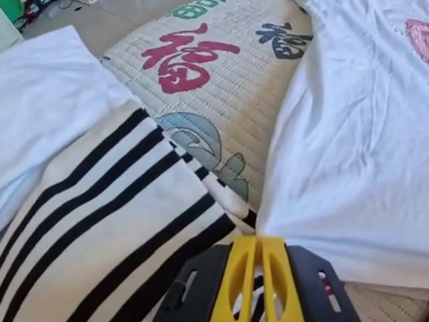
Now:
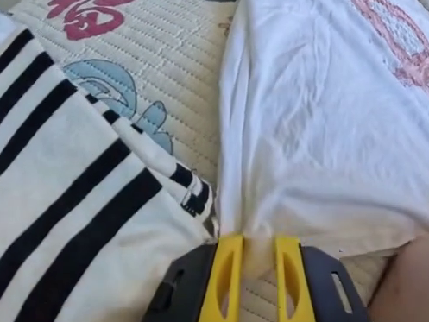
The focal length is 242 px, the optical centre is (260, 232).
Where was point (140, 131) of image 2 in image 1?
[223, 184]
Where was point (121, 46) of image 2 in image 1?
[208, 102]
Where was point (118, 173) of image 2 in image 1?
[205, 217]
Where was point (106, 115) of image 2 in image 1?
[198, 172]
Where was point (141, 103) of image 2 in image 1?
[225, 153]
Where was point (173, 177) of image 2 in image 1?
[244, 219]
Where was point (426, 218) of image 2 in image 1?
out of view
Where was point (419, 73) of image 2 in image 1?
out of view
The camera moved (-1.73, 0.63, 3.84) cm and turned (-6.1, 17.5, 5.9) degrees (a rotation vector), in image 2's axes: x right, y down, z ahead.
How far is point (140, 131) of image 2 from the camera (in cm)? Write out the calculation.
In image 1: (223, 184)
Lens distortion: too large to triangulate
Depth by eye ≈ 11.0 cm
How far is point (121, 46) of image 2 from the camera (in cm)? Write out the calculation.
In image 1: (208, 102)
Lens distortion: too large to triangulate
Depth by eye ≈ 14.4 cm
